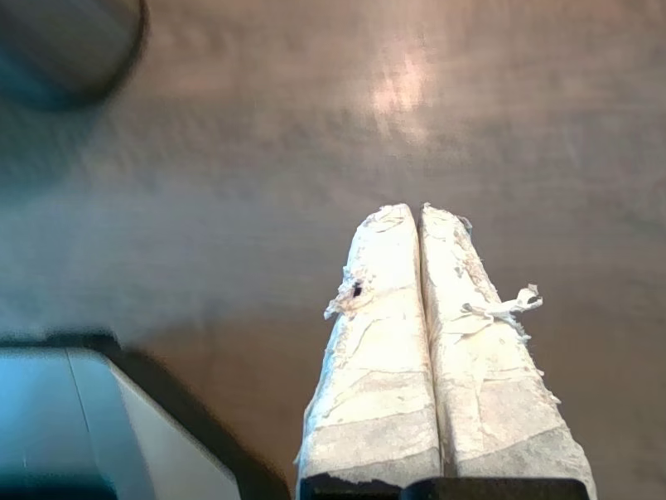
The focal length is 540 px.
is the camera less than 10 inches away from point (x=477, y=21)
No.
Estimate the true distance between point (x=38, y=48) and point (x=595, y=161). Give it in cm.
They're about 66.1 centimeters apart.
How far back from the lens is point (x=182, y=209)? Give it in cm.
About 69.9 centimeters from the camera.
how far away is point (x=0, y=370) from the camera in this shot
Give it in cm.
It's 44.5 centimeters away.
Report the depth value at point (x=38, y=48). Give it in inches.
Around 23.3 inches.
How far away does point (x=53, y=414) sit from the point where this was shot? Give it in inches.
That's 17.4 inches.
